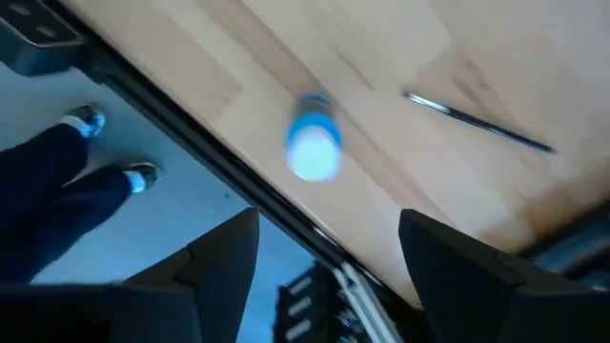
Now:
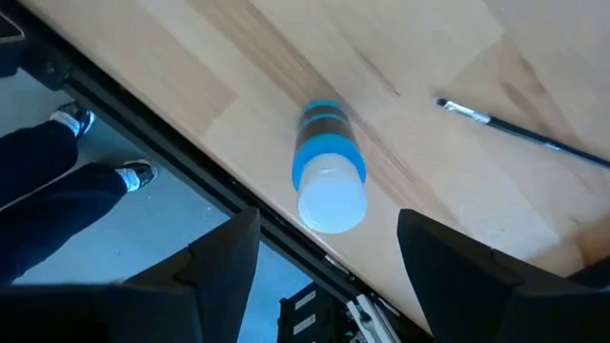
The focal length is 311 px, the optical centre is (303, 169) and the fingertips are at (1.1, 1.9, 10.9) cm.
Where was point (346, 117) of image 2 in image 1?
[332, 107]
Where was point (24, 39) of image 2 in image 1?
[82, 43]
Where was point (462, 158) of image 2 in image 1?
[428, 143]
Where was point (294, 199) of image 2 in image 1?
[291, 178]
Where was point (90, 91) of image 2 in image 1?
[124, 85]
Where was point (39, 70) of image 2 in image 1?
[87, 68]
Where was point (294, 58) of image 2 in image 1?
[287, 56]
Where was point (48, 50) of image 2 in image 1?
[97, 51]
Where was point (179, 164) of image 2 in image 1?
[196, 146]
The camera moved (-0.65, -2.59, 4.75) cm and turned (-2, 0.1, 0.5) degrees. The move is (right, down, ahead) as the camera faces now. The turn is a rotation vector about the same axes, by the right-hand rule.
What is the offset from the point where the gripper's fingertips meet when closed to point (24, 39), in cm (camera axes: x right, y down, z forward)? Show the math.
Match in image 1: (82, 43)
Lens distortion: small
Corrected for the turn = (82, 43) rotated by (2, -0.1, -0.5) degrees = (77, 32)
Shift in x = 77 − 24 = 53 px
Pixels from centre = 77 − 303 = -226 px
Depth = (focal length × move right − pixels from centre × move ahead) / shift = (311 × (-0.65) − (-226) × 4.75) / 53 = (-202.15 − (-1073.5)) / 53 = 871.35 / 53 = 16.4 cm
Right of the camera ≈ -14.9 cm
Down from the camera ≈ -6.9 cm
From the fingertips = (right, down, depth) − fingertips = (-14.9, -6.9, 16.4) − (1.1, 1.9, 10.9) = (-16.0, -8.8, 5.5) cm
Is that point where the fingertips would close? no
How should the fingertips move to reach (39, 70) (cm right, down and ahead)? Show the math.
Match in image 1: (87, 68)
Lens distortion: small
Corrected for the turn = (87, 68) rotated by (2, -0.1, -0.5) degrees = (83, 58)
Shift in x = 83 − 39 = 44 px
Pixels from centre = 83 − 303 = -220 px
Depth = (focal length × move right − pixels from centre × move ahead) / shift = (311 × (-0.65) − (-220) × 4.75) / 44 = (-202.15 − (-1045)) / 44 = 842.85 / 44 = 19.2 cm
Right of the camera ≈ -16.5 cm
Down from the camera ≈ -6.2 cm
From the fingertips = (right, down, depth) − fingertips = (-16.5, -6.2, 19.2) − (1.1, 1.9, 10.9) = (-17.6, -8.1, 8.3) cm
Is that point where the fingertips would close? no
